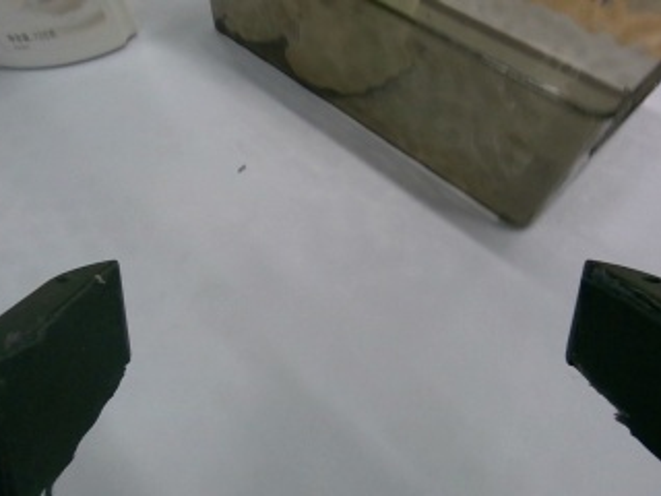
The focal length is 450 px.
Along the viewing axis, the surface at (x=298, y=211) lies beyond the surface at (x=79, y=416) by 16.9 centimeters.
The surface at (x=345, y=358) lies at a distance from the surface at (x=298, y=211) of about 8.2 centimeters.
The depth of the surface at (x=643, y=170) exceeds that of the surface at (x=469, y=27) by 7.3 centimeters.
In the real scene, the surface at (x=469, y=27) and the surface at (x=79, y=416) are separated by 19.7 centimeters, point to point.
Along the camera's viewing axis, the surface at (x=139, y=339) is 19.4 centimeters out.
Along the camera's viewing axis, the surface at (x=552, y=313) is 21.2 centimeters out.
